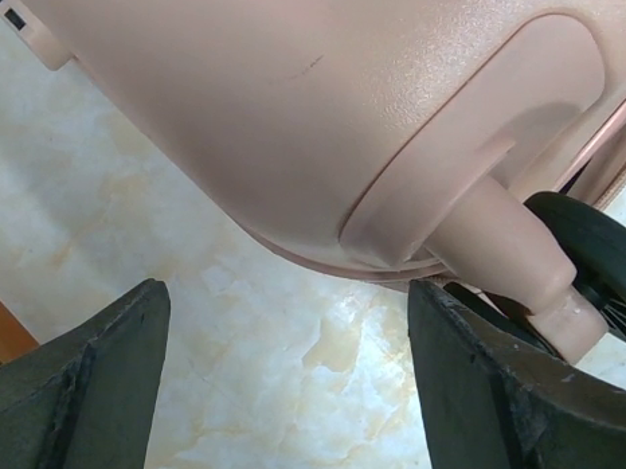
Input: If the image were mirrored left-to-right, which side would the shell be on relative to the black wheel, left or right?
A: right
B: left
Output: A
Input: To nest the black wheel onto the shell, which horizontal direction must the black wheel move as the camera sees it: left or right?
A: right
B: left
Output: B
